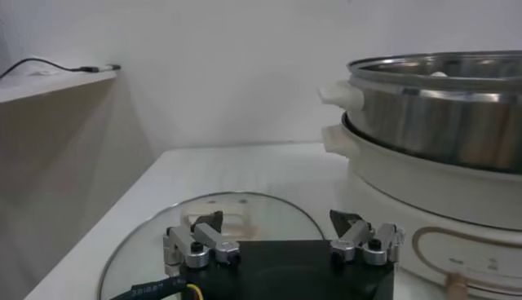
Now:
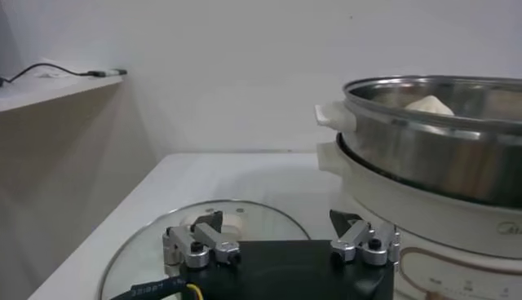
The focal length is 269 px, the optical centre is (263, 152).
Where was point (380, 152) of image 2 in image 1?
[390, 127]
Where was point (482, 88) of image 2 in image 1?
[492, 63]
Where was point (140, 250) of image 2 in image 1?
[141, 245]
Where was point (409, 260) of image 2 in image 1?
[426, 241]
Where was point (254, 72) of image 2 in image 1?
[251, 62]
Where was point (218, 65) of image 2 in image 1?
[215, 56]
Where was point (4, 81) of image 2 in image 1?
out of view
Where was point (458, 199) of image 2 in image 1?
[479, 169]
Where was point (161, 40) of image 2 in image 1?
[156, 32]
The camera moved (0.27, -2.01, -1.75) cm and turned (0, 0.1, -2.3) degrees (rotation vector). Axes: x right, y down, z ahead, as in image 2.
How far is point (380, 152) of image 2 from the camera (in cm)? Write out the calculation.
In image 1: (390, 127)
Lens distortion: small
Corrected for the turn = (390, 127) rotated by (0, -0.1, 2.3) degrees = (390, 132)
Disparity in y = 132 - 152 = -20 px
Pixels from centre = 132 - 152 = -20 px
Depth = (focal length * move down - pixels from centre * move ahead) / disparity = (269 * (-2.01) - (-20) * (-1.75)) / (-20) = (-540.69 - 35) / (-20) = -575.69 / (-20) = 28.8 cm
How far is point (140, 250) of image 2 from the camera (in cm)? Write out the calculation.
In image 1: (141, 245)
Lens distortion: small
Corrected for the turn = (141, 245) rotated by (0, -0.1, 2.3) degrees = (137, 240)
Disparity in y = 240 - 250 = -10 px
Pixels from centre = 240 - 152 = 88 px
Depth = (focal length * move down - pixels from centre * move ahead) / disparity = (269 * (-2.01) - 88 * (-1.75)) / (-10) = (-540.69 - (-154)) / (-10) = -386.69 / (-10) = 38.7 cm
